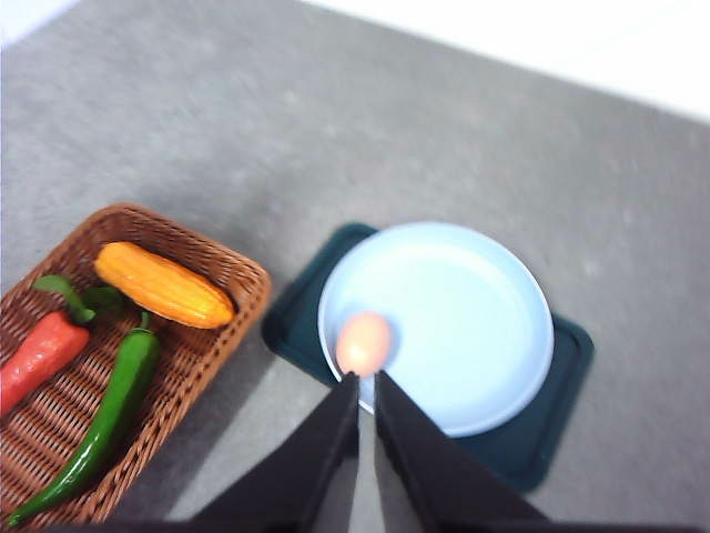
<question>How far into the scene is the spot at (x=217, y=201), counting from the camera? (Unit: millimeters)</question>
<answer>557mm</answer>
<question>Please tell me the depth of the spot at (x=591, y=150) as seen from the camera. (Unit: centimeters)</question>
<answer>59.1cm</answer>
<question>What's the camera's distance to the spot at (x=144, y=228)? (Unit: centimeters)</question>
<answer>46.8cm</answer>
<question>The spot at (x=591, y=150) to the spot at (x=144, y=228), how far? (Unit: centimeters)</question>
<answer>49.7cm</answer>
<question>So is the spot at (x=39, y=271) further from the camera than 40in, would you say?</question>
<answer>no</answer>
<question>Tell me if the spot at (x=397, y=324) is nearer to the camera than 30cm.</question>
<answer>no</answer>
